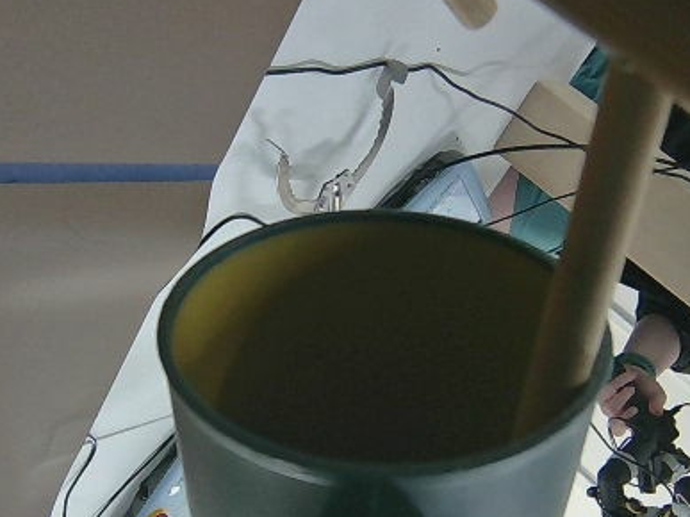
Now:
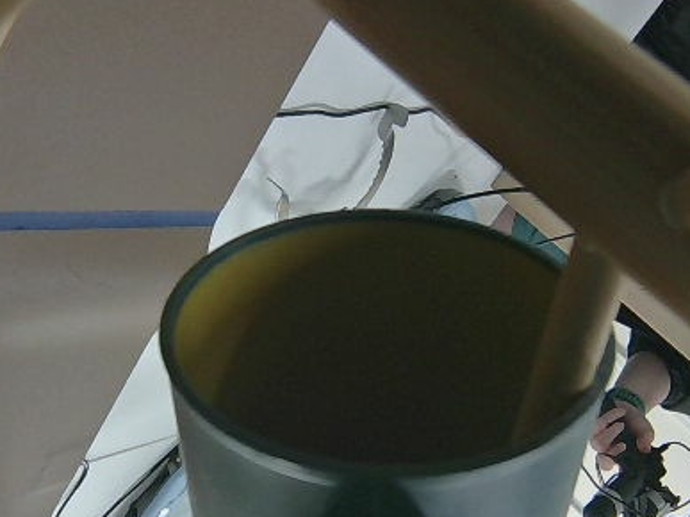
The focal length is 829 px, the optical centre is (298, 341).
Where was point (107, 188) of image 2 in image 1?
[102, 137]
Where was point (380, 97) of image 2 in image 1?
[378, 53]
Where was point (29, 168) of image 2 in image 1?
[20, 115]
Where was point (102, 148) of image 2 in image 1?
[94, 94]
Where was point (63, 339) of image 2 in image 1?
[63, 301]
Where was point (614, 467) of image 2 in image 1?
[626, 432]
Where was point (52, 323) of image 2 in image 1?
[51, 284]
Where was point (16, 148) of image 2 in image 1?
[6, 93]
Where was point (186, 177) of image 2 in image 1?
[182, 127]
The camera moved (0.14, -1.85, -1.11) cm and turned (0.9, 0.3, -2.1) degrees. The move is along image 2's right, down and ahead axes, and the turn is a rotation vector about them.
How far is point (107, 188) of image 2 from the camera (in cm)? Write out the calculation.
Match in image 1: (102, 137)
Lens distortion: small
Corrected for the turn = (102, 137) rotated by (-0.9, -0.3, 2.1) degrees = (106, 143)
Shift in y = 143 - 188 = -45 px
Pixels from centre = 143 - 341 = -198 px
Depth = (focal length · move down - pixels from centre · move ahead) / shift = (829 · (-1.85) - (-198) · (-1.11)) / (-45) = (-1533.65 - 219.78) / (-45) = -1753.43 / (-45) = 39.0 cm
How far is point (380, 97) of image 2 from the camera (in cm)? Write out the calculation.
Match in image 1: (378, 53)
Lens distortion: small
Corrected for the turn = (378, 53) rotated by (-0.9, -0.3, 2.1) degrees = (383, 71)
Shift in y = 71 - 97 = -26 px
Pixels from centre = 71 - 341 = -270 px
Depth = (focal length · move down - pixels from centre · move ahead) / shift = (829 · (-1.85) - (-270) · (-1.11)) / (-26) = (-1533.65 - 299.7) / (-26) = -1833.35 / (-26) = 70.5 cm
